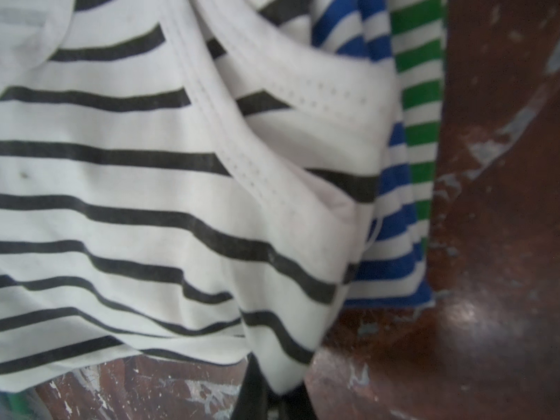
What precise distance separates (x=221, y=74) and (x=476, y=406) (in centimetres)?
12.6

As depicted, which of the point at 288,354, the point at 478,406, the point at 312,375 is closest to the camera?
the point at 288,354

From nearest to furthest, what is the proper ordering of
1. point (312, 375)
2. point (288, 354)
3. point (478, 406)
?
point (288, 354)
point (478, 406)
point (312, 375)

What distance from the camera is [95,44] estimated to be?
0.253 feet

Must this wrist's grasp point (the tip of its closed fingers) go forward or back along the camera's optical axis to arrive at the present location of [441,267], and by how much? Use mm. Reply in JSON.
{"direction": "back", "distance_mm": 18}

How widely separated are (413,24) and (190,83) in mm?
57

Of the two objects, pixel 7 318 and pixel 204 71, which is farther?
pixel 7 318

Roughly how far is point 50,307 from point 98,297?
34 millimetres

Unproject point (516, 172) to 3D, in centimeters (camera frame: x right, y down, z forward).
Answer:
(6.4, -0.9, 6.6)

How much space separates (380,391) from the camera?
92mm

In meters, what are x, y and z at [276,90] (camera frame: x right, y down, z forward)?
(-0.001, -0.026, 0.056)

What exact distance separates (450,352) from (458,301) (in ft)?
0.06

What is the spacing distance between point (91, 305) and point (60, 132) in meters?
0.07

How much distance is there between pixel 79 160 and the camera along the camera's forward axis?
76mm

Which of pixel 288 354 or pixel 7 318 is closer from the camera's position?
pixel 288 354

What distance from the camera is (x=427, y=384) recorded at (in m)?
0.09

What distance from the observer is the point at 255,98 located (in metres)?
0.06

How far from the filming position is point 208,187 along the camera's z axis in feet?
0.21

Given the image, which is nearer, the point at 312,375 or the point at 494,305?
the point at 494,305

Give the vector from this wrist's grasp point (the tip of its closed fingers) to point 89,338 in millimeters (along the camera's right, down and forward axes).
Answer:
(-87, 6, 13)

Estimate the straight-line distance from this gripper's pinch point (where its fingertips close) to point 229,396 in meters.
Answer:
0.06

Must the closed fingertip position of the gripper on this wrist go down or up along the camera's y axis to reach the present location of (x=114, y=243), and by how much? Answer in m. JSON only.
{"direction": "up", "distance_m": 0.040}

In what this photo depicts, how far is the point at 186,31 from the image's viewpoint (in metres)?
0.06

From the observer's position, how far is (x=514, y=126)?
0.212 feet

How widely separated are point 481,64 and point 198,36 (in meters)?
0.07

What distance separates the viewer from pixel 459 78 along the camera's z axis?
67 millimetres

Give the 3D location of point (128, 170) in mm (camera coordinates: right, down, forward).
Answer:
(-50, -12, 75)
